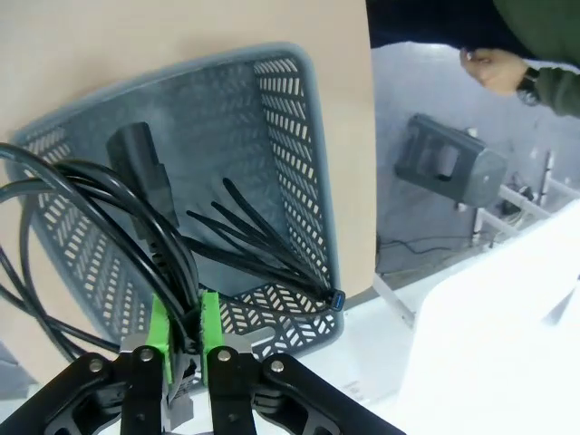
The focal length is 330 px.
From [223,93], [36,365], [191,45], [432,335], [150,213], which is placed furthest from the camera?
[432,335]

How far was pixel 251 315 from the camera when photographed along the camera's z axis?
0.397 metres

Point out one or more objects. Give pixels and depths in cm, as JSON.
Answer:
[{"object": "basket", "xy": [304, 172], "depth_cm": 28.7}]

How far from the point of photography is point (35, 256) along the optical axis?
1.027 ft

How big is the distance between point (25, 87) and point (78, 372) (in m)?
0.314

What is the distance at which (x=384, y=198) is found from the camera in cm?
151.3

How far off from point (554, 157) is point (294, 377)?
258.3cm

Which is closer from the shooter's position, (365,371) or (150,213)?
(150,213)

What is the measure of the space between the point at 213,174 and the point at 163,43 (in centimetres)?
15.0

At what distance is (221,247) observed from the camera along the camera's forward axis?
38.6 centimetres

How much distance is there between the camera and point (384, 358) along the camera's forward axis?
1500 millimetres

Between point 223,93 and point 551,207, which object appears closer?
point 223,93

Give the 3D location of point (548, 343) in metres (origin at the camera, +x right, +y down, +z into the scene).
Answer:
(1.366, 0.635, 1.262)

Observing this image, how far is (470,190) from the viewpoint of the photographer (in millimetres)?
1235

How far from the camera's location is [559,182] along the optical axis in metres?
1.917

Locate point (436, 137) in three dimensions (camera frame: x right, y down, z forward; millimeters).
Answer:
(661, -391, 1352)

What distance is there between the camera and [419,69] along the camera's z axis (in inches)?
48.82

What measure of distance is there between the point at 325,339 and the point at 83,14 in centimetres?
43.3
